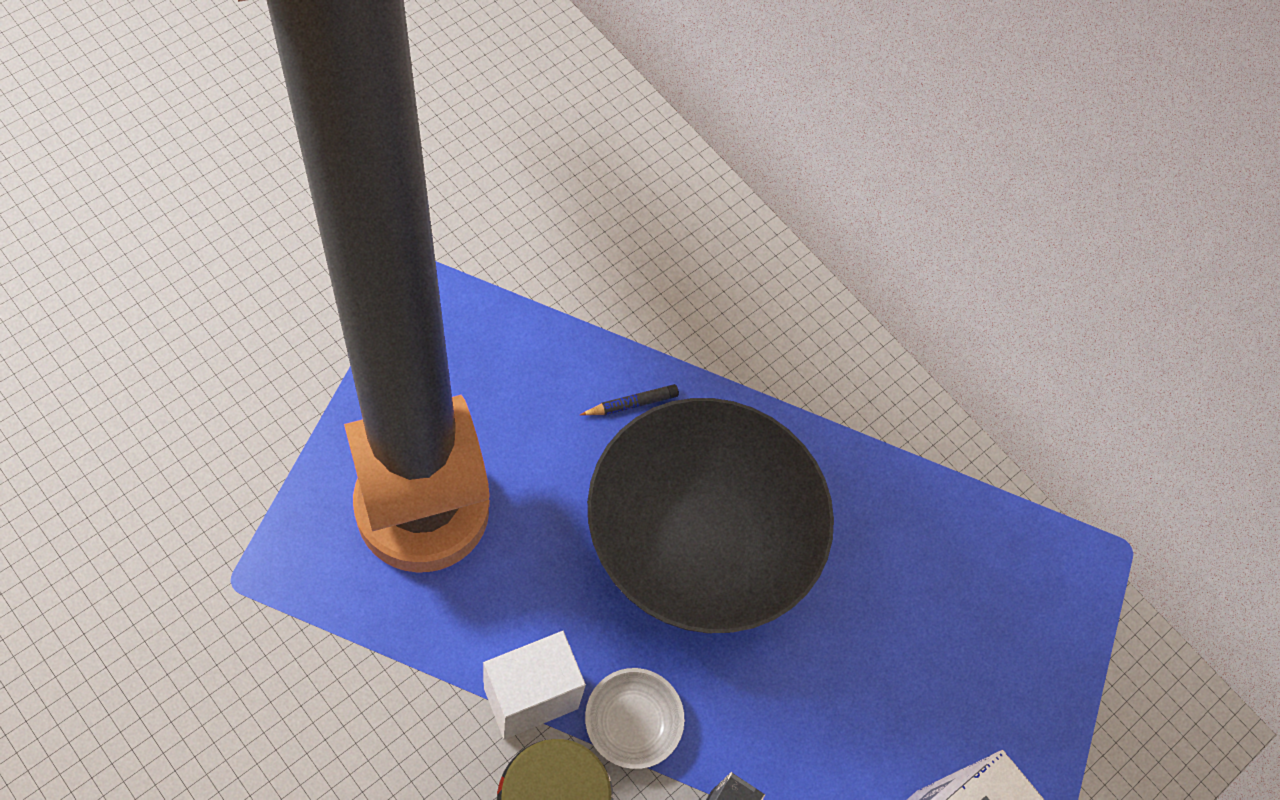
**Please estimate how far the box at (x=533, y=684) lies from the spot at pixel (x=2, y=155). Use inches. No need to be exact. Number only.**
28

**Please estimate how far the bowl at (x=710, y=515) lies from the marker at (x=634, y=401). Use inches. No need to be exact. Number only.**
5

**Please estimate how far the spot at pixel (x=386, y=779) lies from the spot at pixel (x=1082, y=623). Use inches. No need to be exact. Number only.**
23

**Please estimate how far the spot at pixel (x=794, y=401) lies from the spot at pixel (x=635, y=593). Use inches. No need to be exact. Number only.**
10

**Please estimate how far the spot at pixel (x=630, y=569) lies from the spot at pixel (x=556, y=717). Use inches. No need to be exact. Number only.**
5

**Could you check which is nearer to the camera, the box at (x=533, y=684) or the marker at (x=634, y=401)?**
box

